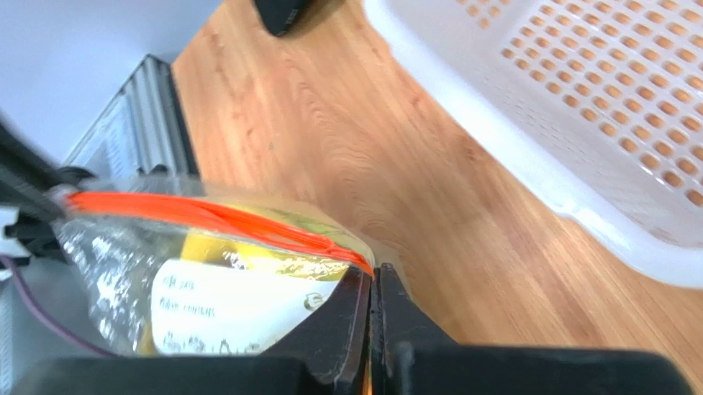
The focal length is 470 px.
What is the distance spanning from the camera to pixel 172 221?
0.641ft

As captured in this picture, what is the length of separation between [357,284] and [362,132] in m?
0.30

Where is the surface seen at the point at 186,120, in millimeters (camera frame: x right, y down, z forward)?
(-209, -98, 605)

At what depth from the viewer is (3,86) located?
0.68m

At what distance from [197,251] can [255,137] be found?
32.5cm

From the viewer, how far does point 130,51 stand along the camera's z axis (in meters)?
0.70

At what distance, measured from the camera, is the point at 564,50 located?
311 millimetres

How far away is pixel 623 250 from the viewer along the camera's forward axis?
0.569ft

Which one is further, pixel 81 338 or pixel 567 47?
pixel 81 338

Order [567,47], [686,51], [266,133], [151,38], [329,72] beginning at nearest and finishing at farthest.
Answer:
[686,51]
[567,47]
[329,72]
[266,133]
[151,38]

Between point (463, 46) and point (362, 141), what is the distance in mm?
120

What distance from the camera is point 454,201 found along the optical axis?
1.115ft

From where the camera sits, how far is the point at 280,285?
17.0 centimetres

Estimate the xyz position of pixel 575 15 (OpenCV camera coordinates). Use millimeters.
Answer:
(153, -123, 313)

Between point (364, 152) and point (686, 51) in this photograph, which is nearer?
point (686, 51)

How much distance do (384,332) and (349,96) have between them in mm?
367

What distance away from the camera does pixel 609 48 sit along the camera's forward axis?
0.957ft
